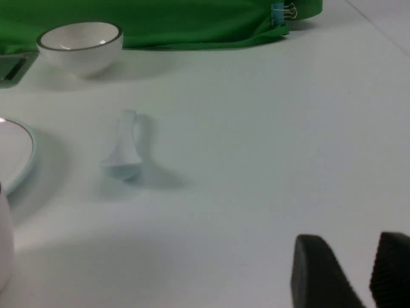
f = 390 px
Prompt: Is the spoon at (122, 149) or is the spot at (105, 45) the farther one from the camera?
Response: the spot at (105, 45)

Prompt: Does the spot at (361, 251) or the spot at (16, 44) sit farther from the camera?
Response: the spot at (16, 44)

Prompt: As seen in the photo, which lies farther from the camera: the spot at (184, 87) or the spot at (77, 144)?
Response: the spot at (184, 87)

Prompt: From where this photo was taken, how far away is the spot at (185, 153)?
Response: approx. 397 millimetres

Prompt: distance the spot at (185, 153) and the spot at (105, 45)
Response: approx. 204 millimetres

